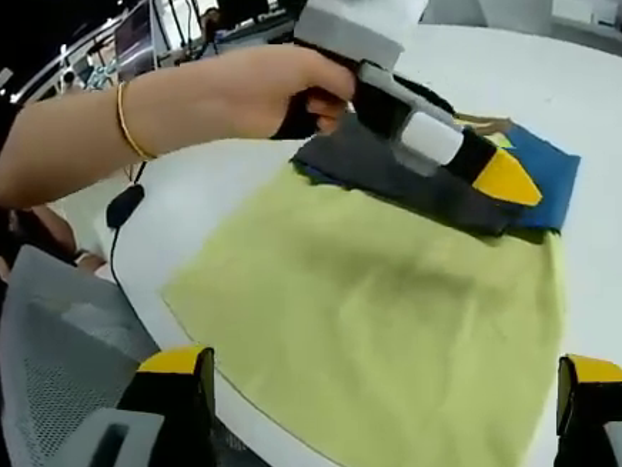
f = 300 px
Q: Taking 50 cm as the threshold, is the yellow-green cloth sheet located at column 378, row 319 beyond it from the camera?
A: no
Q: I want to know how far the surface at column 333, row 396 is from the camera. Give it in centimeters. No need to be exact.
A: about 19 cm
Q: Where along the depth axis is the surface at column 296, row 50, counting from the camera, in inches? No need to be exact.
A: about 6 in
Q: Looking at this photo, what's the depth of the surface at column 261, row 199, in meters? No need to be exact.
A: about 0.36 m
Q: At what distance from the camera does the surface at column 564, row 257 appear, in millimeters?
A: about 190 mm
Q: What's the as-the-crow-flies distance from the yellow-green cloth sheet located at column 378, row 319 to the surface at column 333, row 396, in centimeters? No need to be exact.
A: about 7 cm
